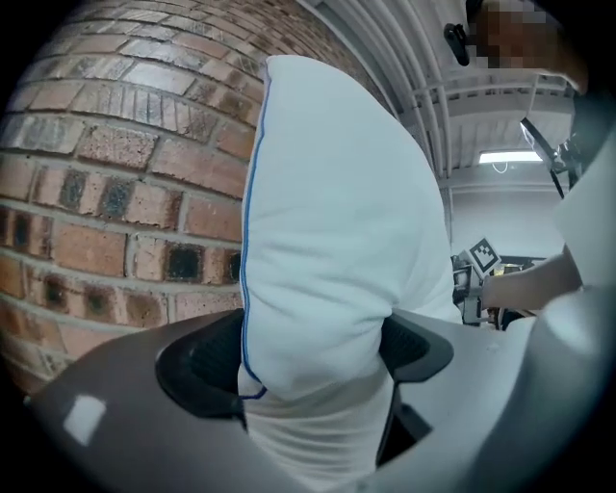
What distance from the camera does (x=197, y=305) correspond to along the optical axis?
150mm

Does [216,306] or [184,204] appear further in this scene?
[216,306]

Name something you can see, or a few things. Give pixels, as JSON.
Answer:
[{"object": "cushion", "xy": [337, 222]}]

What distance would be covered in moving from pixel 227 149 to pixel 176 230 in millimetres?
127

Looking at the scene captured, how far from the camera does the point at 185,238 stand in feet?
0.46

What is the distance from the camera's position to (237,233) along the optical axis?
0.19 metres

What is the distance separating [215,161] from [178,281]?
0.523ft

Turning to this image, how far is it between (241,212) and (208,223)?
0.153 ft

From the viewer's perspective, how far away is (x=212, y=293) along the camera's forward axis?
0.536ft

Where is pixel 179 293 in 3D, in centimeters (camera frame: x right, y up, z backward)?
(-15.9, -6.2, -13.5)

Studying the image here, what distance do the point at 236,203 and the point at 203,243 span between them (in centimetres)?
6.8

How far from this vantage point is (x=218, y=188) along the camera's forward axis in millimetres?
164

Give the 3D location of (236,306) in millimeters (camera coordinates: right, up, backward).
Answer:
(-107, -93, -185)

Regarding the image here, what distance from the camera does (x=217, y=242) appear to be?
0.551 feet

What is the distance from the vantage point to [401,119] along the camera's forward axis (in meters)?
1.34

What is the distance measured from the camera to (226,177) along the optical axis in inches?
6.73
